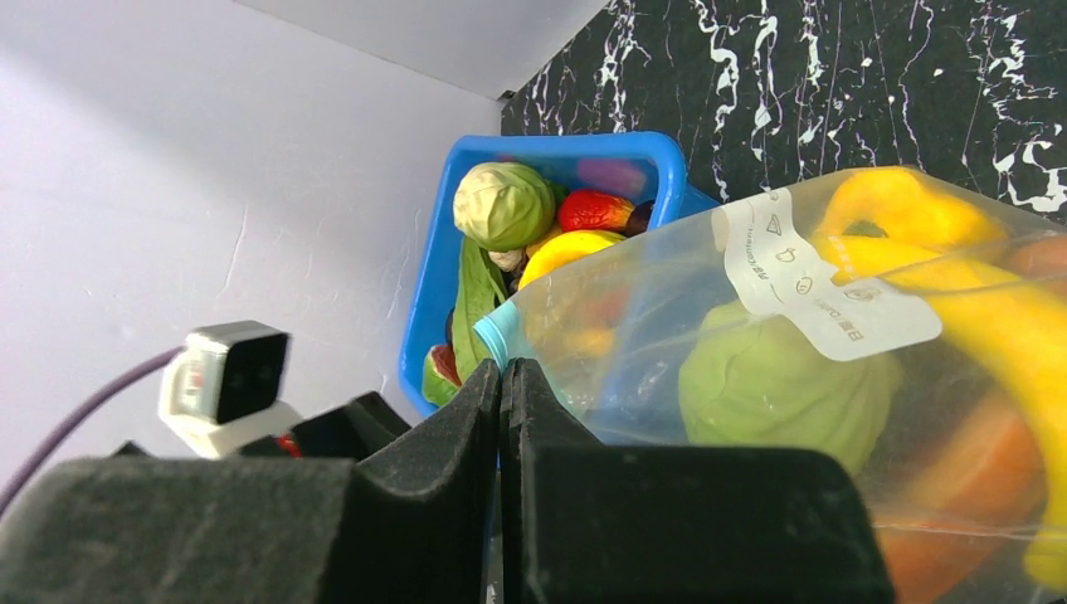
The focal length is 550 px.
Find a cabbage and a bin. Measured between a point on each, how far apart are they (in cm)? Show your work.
Cabbage: pixel (505, 200), depth ~ 50.1 cm
Bin: pixel (628, 164), depth ~ 38.6 cm
Difference across the image ~ 9.3 cm
Depth difference = 50.1 - 38.6 = 11.5 cm
Total distance = sqrt(difference across the image**2 + depth difference**2) = sqrt(9.3**2 + 11.5**2) = 14.8 cm
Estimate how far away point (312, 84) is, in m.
0.703
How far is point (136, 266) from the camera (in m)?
0.562
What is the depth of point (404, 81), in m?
0.780
